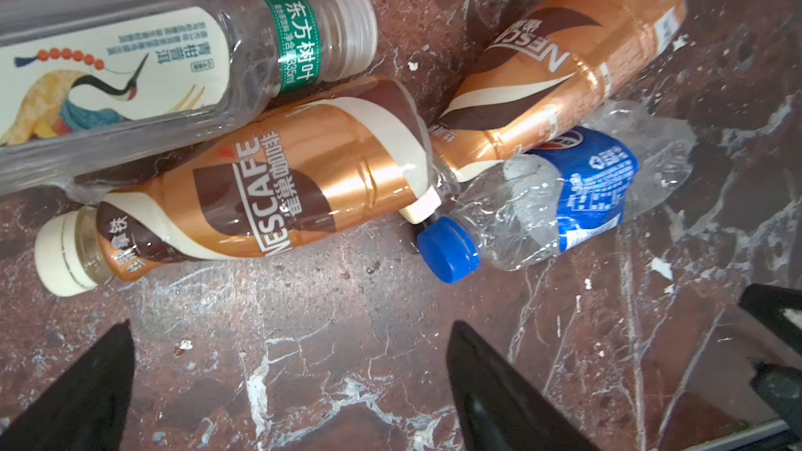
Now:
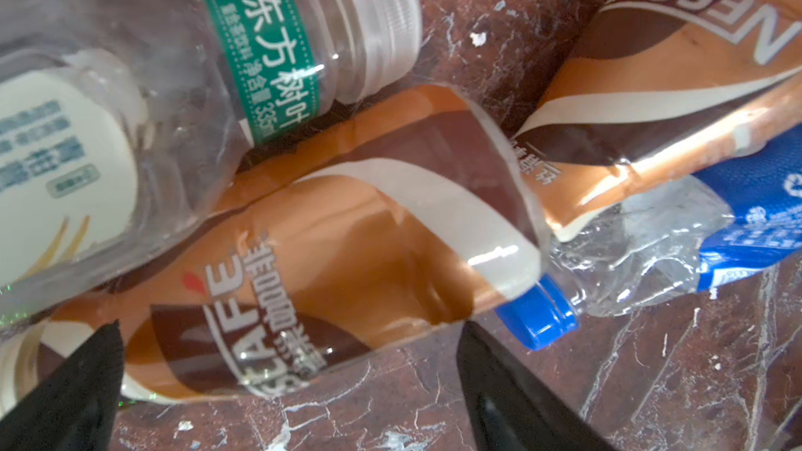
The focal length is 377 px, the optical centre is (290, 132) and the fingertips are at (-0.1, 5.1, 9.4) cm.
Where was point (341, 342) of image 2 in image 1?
[313, 193]
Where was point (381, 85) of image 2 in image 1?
[351, 72]
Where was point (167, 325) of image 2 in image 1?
[205, 178]
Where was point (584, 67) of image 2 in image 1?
[472, 78]
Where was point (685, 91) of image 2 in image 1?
[520, 87]
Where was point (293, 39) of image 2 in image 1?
[310, 26]
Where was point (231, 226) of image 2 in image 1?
[253, 127]
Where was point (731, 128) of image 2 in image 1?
[546, 111]
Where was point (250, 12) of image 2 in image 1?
[289, 9]
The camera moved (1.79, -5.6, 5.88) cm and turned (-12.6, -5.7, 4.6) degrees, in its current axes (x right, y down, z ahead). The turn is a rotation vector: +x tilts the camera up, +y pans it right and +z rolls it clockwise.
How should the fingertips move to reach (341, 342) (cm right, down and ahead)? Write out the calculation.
In image 1: (313, 193)
Lens distortion: small
With the camera's turn undone = (313, 193) rotated by (12.6, 5.7, -4.6) degrees = (352, 106)
Disparity in y = 106 - 342 = -236 px
Pixels from centre = 106 - 132 = -26 px
Depth = (focal length * move down - pixels from centre * move ahead) / disparity = (377 * (-5.6) - (-26) * 5.88) / (-236) = (-2111.2 - (-152.88)) / (-236) = -1958.32 / (-236) = 8.3 cm
Right of the camera ~ 1.1 cm
Down from the camera ~ 4.3 cm
From the fingertips = (right, down, depth) - fingertips = (1.1, 4.3, 8.3) - (-0.1, 5.1, 9.4) = (1.2, -0.8, -1.1) cm
Would the fingertips close on that exact spot? maybe
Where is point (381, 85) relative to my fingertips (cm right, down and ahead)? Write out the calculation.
In image 1: (351, 72)
Lens distortion: small
With the camera's turn undone = (351, 72) rotated by (12.6, 5.7, -4.6) degrees = (387, -27)
Disparity in y = -27 - 85 = -112 px
Pixels from centre = -27 - 132 = -159 px
Depth = (focal length * move down - pixels from centre * move ahead) / disparity = (377 * (-5.6) - (-159) * 5.88) / (-112) = (-2111.2 - (-934.92)) / (-112) = -1176.28 / (-112) = 10.5 cm
Right of the camera = (x - centre x) * depth / focal length = (381 - 290) * 10.5 / 377 = 2.5 cm
Down from the camera = (y - centre y) * depth / focal length = (85 - 132) * 10.5 / 377 = -1.3 cm
From the fingertips = (right, down, depth) - fingertips = (2.5, -1.3, 10.5) - (-0.1, 5.1, 9.4) = (2.6, -6.4, 1.1) cm
Would the fingertips close on that exact spot? no
